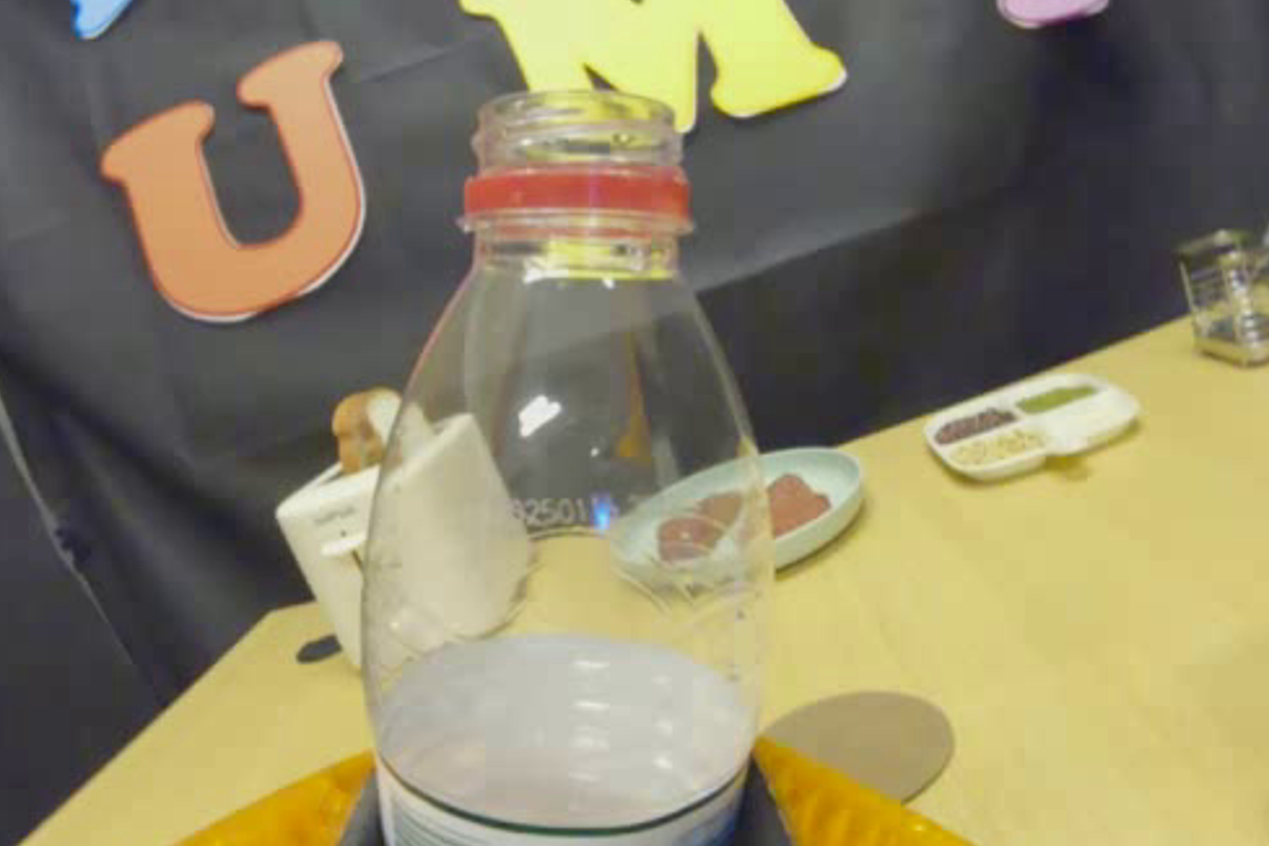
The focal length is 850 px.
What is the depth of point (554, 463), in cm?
10.1
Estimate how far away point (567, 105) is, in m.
0.103
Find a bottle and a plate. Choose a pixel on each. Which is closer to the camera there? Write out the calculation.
Bottle: at (567, 528), depth ≈ 10.1 cm
Plate: at (808, 463), depth ≈ 67.3 cm
Compare the depths: 10.1 < 67.3
Answer: bottle
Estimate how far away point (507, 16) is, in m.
0.809
